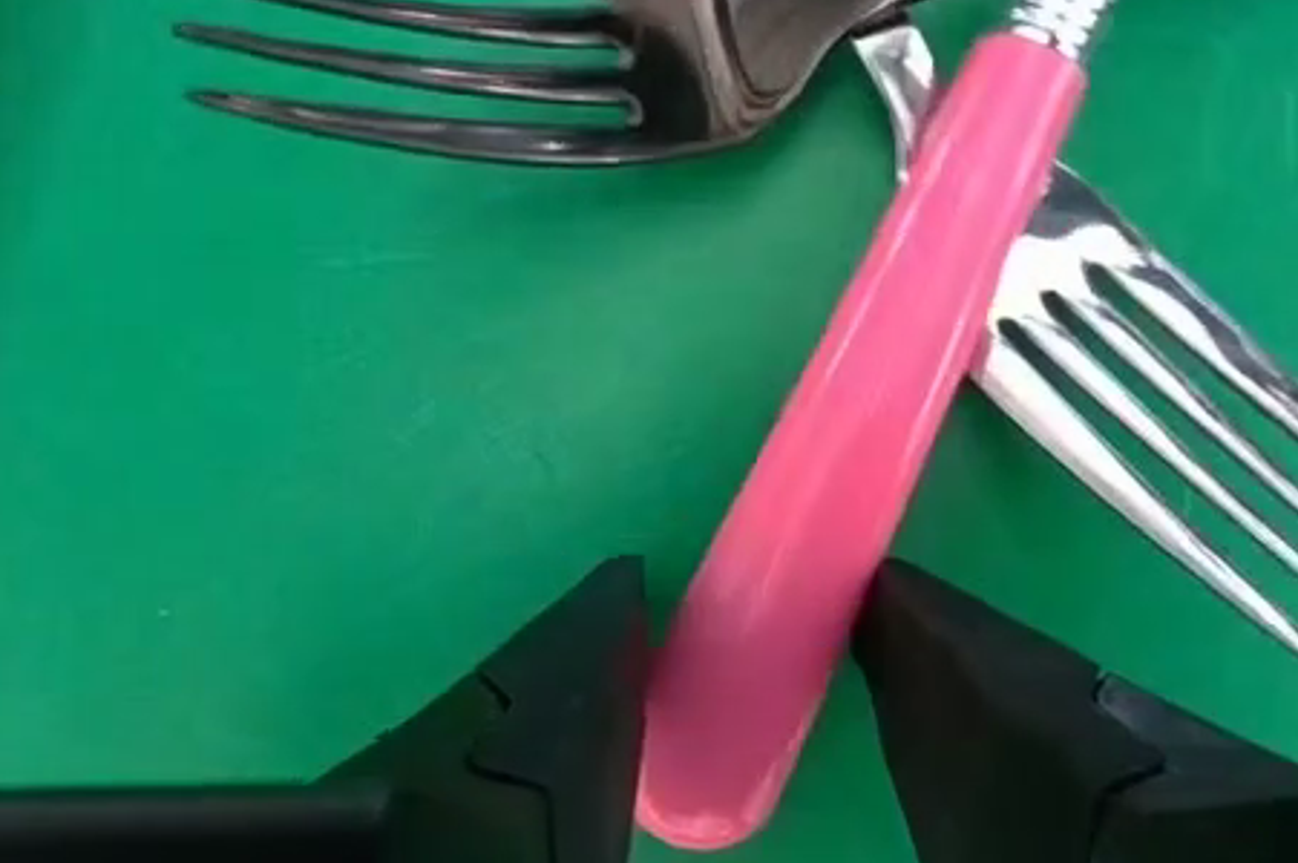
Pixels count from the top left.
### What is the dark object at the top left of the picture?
It is a dark metal fork.

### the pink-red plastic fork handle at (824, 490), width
1.4 cm.

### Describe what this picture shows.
Black gripper jaws are positioned around a pink handle above a green surface, with a dark fork and a shiny silver fork lying nearby.

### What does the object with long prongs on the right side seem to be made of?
It seems to be made of shiny, silver-coloured metal.

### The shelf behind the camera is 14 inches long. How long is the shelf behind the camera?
14 inches

